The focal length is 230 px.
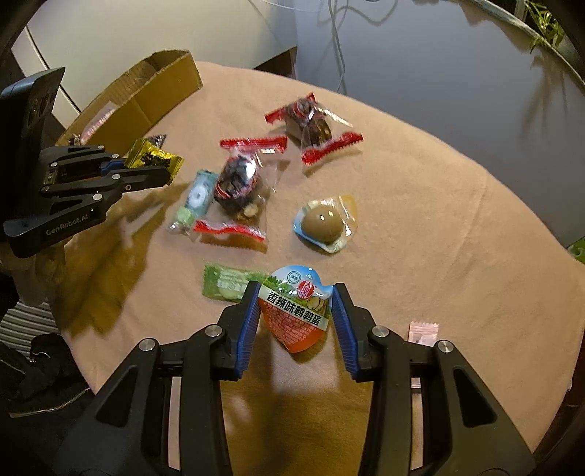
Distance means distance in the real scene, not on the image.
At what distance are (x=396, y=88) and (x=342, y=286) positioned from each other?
627mm

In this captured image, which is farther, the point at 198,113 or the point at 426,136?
the point at 198,113

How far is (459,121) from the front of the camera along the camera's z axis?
0.42 metres

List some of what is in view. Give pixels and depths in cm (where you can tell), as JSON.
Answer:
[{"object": "egg pack", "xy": [294, 311], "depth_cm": 10.9}, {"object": "clear tub", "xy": [324, 223]}, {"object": "small pink sachet", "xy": [422, 331], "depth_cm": 12.3}, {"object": "green sachet", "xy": [229, 282], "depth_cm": 14.9}]

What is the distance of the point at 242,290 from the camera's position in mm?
146

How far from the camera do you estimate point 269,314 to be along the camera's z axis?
0.11m

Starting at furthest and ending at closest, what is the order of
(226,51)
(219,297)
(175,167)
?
(226,51)
(175,167)
(219,297)

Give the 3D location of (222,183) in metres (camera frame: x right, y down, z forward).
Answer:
(-0.051, -0.035, 0.156)

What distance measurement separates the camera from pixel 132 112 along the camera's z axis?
0.653 ft

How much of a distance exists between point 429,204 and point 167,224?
0.22 metres

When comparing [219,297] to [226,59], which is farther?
[226,59]

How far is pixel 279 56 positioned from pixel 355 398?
33.28 inches

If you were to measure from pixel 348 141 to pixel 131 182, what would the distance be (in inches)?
6.96

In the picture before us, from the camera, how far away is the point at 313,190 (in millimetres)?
175

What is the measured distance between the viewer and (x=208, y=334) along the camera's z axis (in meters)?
0.07

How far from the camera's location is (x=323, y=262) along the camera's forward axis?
153 mm

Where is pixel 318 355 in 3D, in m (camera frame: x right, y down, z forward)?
(0.016, 0.079, 0.129)

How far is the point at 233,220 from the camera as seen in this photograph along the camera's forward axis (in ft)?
0.55
